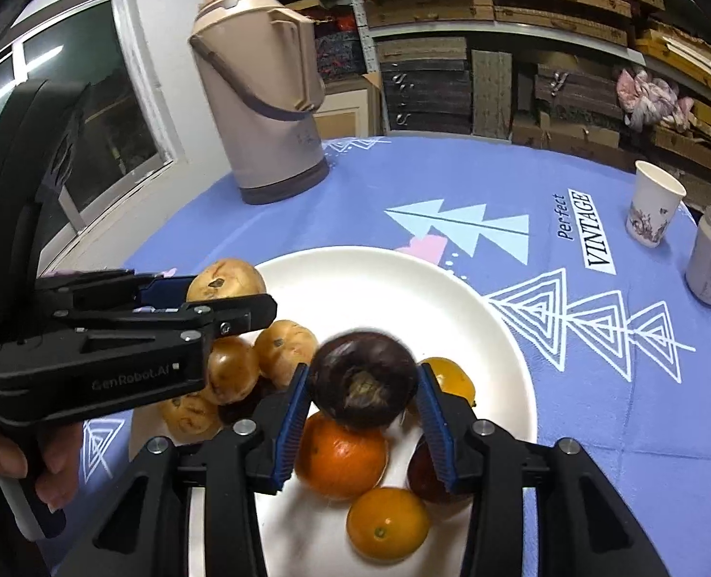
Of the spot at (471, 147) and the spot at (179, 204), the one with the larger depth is the spot at (179, 204).
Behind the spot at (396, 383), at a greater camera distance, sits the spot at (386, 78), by 0.973 m.
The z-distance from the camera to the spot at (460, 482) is 0.059 m.
